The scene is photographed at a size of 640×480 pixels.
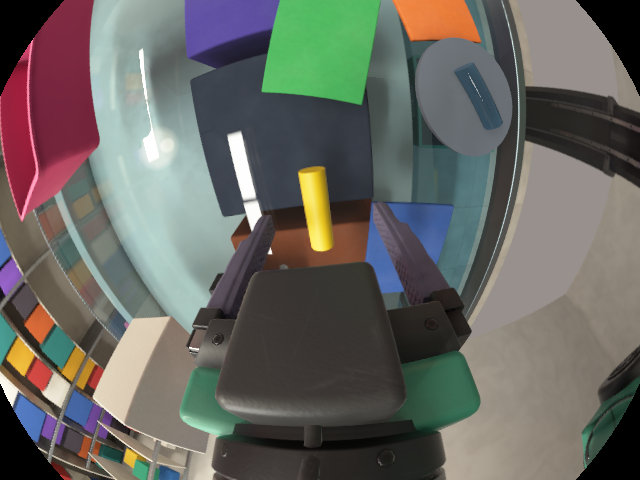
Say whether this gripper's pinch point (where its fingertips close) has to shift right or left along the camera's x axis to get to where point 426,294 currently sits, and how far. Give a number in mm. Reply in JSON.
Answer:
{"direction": "right", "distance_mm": 41}

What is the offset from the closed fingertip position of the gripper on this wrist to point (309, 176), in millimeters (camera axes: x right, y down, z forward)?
(-11, -36, 5)

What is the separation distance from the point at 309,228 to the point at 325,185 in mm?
46

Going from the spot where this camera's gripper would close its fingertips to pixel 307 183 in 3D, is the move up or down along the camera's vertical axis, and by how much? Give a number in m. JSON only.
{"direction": "up", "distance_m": 0.031}

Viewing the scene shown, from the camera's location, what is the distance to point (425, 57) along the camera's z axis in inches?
4.47

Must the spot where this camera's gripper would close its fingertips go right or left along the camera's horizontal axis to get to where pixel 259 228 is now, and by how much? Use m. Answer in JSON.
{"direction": "left", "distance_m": 0.045}

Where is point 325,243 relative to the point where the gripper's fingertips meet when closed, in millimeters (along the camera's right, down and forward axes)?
(3, 21, 41)

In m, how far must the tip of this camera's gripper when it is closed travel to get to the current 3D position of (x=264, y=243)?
0.053

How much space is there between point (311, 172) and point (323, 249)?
78 mm

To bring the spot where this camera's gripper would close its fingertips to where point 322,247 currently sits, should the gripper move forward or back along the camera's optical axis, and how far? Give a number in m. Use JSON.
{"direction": "forward", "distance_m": 0.043}

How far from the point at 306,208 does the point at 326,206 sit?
0.019 m

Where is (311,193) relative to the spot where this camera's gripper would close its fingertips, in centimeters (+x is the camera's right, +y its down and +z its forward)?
(-1.0, -2.3, 1.3)

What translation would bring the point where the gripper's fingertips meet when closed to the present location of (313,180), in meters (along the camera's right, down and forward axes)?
(-0.008, -0.033, 0.007)

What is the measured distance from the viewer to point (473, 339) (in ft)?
6.576

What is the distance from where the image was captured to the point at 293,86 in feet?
0.486

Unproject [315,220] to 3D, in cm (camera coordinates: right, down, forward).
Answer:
(-0.4, -1.8, 19.5)

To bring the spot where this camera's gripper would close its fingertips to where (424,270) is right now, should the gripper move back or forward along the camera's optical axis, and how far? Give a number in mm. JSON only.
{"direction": "back", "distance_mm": 80}

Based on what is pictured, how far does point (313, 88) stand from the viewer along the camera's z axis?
0.149 m

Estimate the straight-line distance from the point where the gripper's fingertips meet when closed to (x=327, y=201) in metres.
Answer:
0.030

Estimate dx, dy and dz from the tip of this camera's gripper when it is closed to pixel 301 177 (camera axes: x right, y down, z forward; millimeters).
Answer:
(-18, -36, 10)
